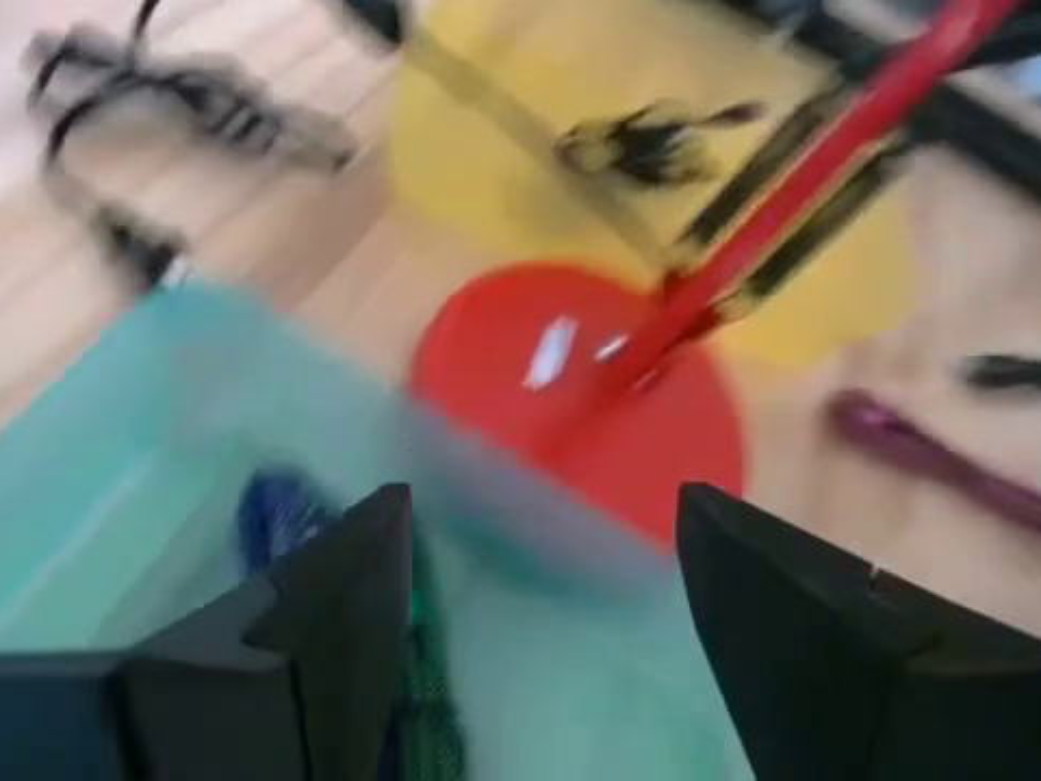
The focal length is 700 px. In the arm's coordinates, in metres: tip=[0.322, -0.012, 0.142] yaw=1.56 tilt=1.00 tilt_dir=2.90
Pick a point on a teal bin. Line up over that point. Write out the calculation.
Teal bin: at (63, 549)
Where the gripper would land: (362, 711)
Gap right in the image ≈ -0.100 m
Gap up in the image ≈ 0.041 m
Image right, in the arm's axes = (cos(yaw), sin(yaw)) = (cos(1.56), sin(1.56)) = (0.011, 1.000)
Image up, in the arm's axes = (-sin(yaw), cos(yaw)) = (-1.000, 0.011)
Move = gap right * image right + gap up * image up = -0.100 * (0.011, 1.000) + 0.041 * (-1.000, 0.011) = (-0.042, -0.100) m
Target = tip + move = (0.322, -0.012) + (-0.042, -0.100) = (0.280, -0.112) m
Distance to move = sqrt((-0.042)^2 + (-0.100)^2) = 0.108 m
Lined up already (within 0.02 m)? 0.108 >= 0.02, so no
